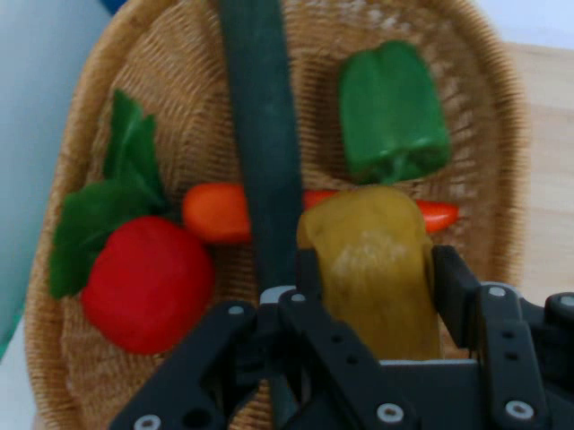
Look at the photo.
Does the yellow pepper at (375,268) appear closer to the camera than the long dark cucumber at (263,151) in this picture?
Yes.
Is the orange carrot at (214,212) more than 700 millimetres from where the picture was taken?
No.
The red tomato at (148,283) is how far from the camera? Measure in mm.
Approx. 306 millimetres.
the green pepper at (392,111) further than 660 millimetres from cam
No.
